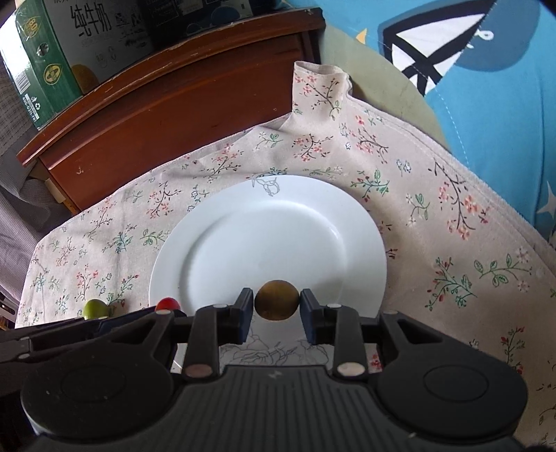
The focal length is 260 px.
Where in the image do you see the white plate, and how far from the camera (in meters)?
(264,243), 0.229 meters

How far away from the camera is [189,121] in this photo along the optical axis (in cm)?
31.7

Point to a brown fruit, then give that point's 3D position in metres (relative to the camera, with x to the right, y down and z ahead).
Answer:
[277,301], at (0.002, 0.036, 0.136)

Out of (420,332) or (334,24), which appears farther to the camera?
(334,24)

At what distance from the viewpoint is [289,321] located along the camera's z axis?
0.176 metres

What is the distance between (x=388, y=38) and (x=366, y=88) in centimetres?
7.5

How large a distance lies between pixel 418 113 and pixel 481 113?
0.061 metres

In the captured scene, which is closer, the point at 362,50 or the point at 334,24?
the point at 362,50

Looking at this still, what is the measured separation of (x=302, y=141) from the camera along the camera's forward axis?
12.30 inches

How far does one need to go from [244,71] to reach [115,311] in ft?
1.046

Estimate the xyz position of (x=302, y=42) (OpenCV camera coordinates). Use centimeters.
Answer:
(3.6, -24.6, 26.5)

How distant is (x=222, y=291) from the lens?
209 mm

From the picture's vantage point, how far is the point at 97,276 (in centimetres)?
25.9

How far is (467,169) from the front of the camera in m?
0.116

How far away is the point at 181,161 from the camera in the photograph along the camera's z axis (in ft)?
1.149

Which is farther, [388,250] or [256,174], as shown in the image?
[256,174]

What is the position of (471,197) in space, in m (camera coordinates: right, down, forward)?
(0.117, -0.022, 0.120)

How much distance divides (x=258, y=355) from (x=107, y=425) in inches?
5.56

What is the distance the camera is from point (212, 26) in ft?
1.218
